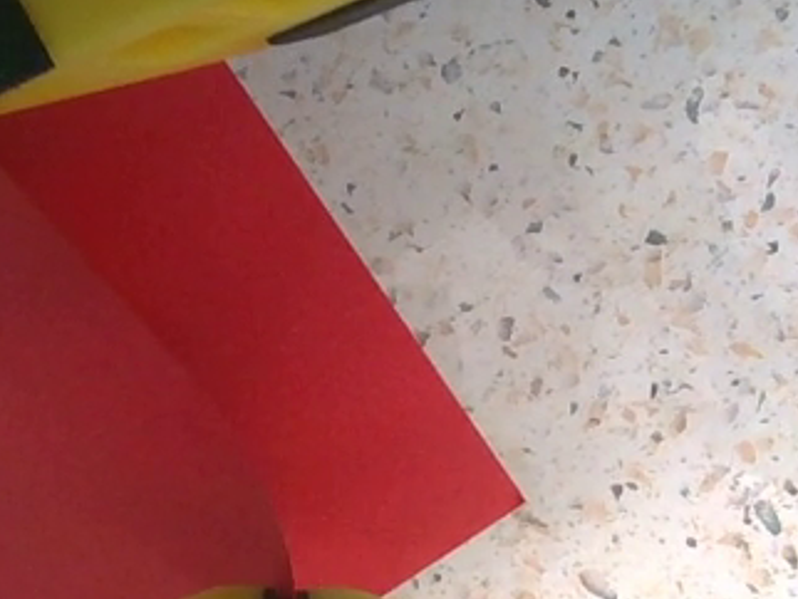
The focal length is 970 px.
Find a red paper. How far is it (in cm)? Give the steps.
Position in the image: (164, 176)
Endpoints: (183, 360), (346, 243)
Size in the image = sqrt((346 - 183)^2 + (360 - 243)^2) = 201 px
Real size ≈ 3.1 cm
Depth = focal length * real size / size in the image = 970 * 3.1 / 201 = 15.0 cm
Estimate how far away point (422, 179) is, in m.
0.15
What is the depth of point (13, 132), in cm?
15.4
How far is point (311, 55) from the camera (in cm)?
15.2
